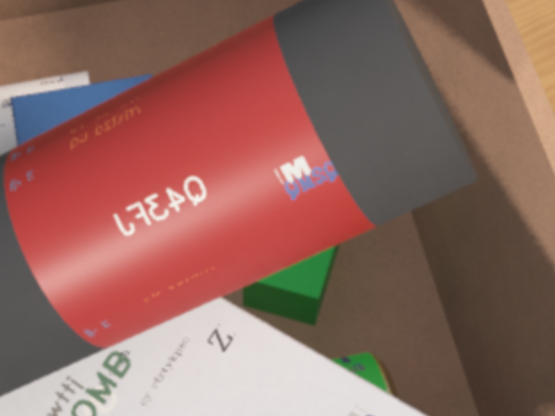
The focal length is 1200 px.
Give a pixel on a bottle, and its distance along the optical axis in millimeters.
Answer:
(126, 216), 422 millimeters

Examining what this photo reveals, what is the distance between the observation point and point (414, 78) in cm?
40.1

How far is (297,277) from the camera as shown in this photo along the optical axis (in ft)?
2.139

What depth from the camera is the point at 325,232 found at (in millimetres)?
431

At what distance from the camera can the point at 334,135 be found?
0.407m

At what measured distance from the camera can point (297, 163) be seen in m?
0.411

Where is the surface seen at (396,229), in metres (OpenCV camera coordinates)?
(0.069, 0.012, 0.709)

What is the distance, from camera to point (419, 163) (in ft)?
1.356

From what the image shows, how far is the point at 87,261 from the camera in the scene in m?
0.427

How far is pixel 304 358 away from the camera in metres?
0.461

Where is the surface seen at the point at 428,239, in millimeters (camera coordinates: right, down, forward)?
(85, 18, 688)
